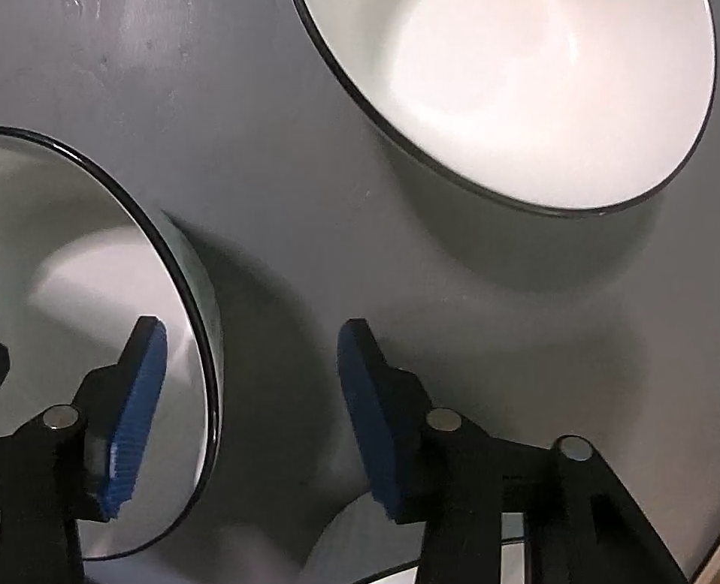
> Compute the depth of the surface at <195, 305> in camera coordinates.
0.082 m.
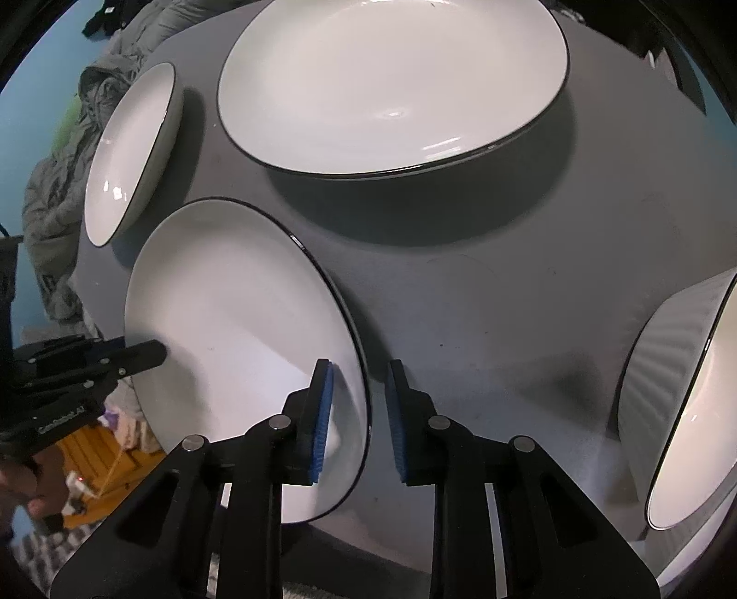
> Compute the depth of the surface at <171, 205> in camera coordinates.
0.195 m.
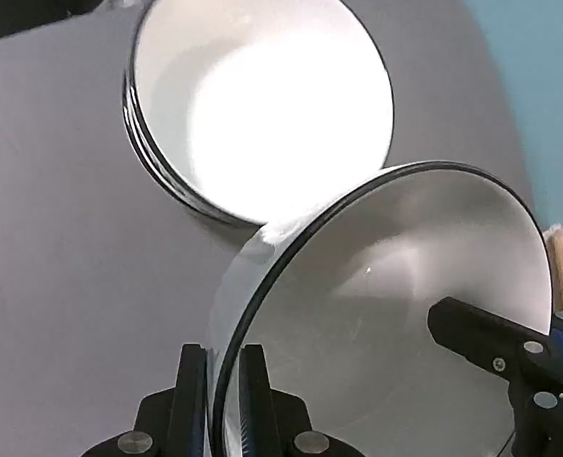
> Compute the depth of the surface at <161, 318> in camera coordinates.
0.210 m.
